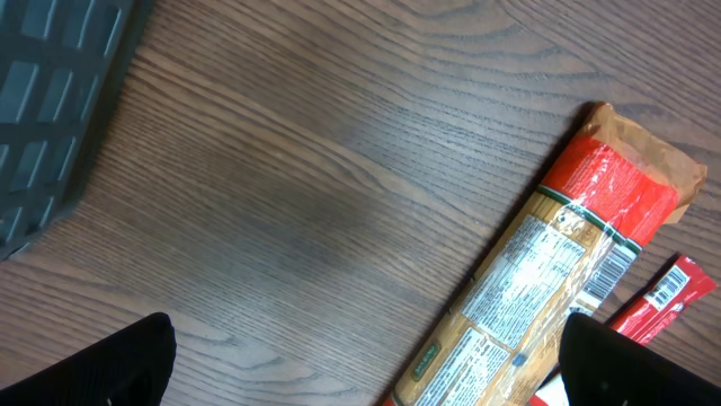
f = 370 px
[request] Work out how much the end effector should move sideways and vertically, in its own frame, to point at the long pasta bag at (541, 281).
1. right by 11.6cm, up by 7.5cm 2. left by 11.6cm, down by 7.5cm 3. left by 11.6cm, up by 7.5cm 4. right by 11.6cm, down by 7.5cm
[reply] 4
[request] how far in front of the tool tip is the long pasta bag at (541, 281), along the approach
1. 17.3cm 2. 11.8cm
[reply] 2
